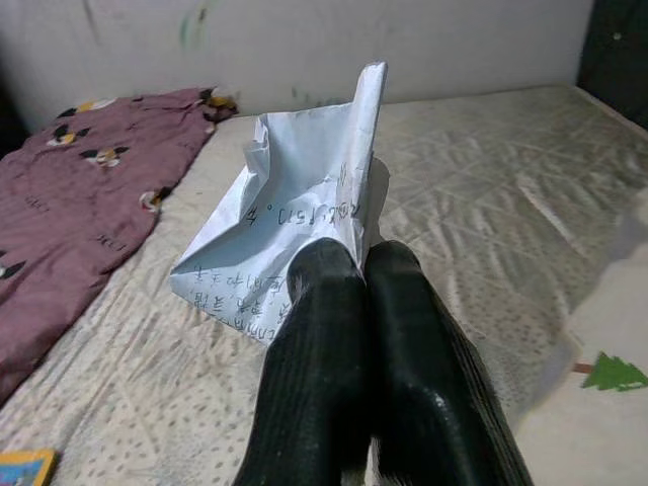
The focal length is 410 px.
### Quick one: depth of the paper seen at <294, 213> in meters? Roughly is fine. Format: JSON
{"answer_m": 0.13}

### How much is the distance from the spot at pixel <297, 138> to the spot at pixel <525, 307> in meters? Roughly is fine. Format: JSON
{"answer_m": 0.54}

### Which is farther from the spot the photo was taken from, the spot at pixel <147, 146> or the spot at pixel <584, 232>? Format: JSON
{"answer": "spot at pixel <147, 146>"}

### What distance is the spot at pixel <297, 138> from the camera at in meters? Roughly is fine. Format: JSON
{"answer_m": 0.13}

